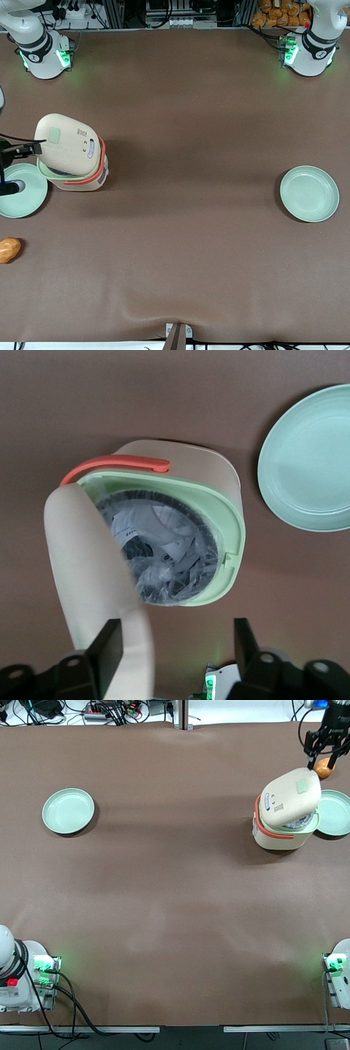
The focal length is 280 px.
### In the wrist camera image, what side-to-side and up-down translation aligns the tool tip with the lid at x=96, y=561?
To face the lid at x=96, y=561 head-on, the hand should translate 5.7 cm to the left and 2.6 cm up.

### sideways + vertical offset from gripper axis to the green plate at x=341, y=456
The in-plane displacement between the gripper axis and the green plate at x=341, y=456 amounts to 20.2 cm to the right and 11.7 cm up.

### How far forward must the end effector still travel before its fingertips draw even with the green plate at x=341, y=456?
The forward distance from the fingertips along the approach axis to the green plate at x=341, y=456 is 24.1 cm.

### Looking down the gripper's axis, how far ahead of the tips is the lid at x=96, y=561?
To be level with the lid at x=96, y=561, the gripper must still advance 3.1 cm.

